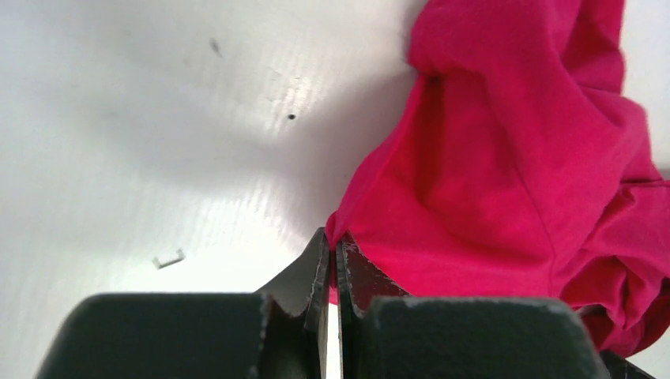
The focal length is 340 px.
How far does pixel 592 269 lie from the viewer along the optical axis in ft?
0.834

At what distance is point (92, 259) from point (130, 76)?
0.086 m

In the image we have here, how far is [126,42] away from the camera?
0.130 m

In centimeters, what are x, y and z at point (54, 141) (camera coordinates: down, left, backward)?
(-2.3, 11.0, -13.5)

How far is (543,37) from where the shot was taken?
15.4 cm

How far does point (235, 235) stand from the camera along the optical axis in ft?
0.588

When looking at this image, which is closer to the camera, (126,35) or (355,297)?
(355,297)

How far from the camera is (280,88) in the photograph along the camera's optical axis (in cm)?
15.6

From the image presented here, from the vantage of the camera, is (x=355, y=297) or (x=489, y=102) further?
(x=489, y=102)

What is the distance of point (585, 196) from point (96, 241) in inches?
9.77

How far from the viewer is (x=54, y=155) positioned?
0.137 m

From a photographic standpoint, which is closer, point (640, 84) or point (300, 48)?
point (300, 48)

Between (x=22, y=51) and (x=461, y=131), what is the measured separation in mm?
186

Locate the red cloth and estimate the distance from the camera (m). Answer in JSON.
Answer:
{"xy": [442, 182], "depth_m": 0.182}

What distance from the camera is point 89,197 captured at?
0.147 m

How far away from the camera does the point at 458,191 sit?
181 mm

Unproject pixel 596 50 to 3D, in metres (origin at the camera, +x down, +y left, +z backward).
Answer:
(-0.086, -0.152, -0.190)

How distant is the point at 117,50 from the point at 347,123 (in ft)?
0.334
